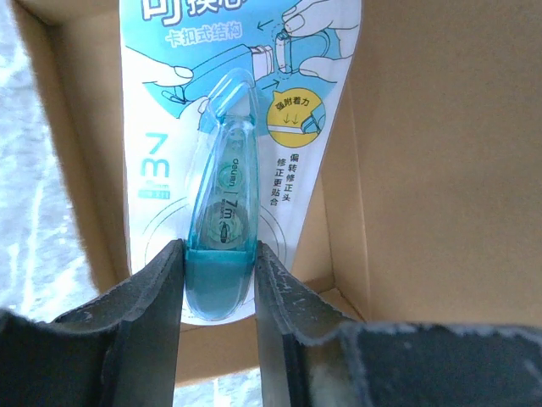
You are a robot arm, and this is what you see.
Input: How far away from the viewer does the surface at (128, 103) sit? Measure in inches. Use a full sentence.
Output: The surface at (128, 103) appears at a camera distance of 4.7 inches.
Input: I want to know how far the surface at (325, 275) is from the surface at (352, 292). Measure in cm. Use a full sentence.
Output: A straight line from the surface at (325, 275) to the surface at (352, 292) would be 3.4 centimetres long.
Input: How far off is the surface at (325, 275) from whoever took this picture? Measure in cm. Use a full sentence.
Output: The distance from the camera to the surface at (325, 275) is 32.6 centimetres.
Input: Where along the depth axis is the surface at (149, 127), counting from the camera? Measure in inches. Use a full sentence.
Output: From the viewpoint of this photo, the surface at (149, 127) is 4.8 inches away.
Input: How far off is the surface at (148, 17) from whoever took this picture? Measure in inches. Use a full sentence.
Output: In this image, the depth of the surface at (148, 17) is roughly 4.3 inches.
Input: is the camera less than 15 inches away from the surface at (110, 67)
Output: yes
